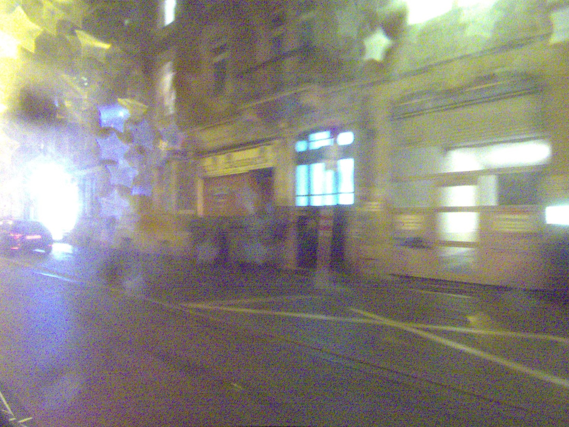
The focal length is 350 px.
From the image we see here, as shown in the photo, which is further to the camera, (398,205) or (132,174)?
(132,174)

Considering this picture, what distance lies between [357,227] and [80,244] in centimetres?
1638

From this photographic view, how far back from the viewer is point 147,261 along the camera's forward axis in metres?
12.4

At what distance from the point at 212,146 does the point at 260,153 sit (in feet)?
7.35

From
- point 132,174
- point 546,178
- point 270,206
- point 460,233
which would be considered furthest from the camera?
point 132,174

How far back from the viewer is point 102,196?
17116mm

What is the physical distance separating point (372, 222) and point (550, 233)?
319cm

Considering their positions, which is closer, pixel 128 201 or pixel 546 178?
pixel 546 178

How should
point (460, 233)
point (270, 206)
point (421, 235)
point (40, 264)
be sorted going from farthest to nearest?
point (40, 264), point (270, 206), point (421, 235), point (460, 233)

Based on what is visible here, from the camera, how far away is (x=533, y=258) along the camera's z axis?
20.8 feet

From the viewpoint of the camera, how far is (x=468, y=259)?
6999mm

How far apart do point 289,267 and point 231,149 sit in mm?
4181

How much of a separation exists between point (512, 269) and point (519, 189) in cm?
142

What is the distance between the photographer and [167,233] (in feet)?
44.1

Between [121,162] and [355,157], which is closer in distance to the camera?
[355,157]

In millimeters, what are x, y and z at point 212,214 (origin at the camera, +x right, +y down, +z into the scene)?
(-2414, 45, 11879)

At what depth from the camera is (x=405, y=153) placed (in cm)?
788

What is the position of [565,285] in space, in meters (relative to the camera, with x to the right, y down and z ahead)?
(4.50, 1.12, 5.79)

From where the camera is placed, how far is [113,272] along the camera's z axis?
9815 millimetres

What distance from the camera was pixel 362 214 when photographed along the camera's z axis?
8115 millimetres

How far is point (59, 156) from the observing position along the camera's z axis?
71.5 ft

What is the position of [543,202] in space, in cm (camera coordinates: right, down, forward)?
(449, -19, 624)

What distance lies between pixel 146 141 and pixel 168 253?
474 centimetres
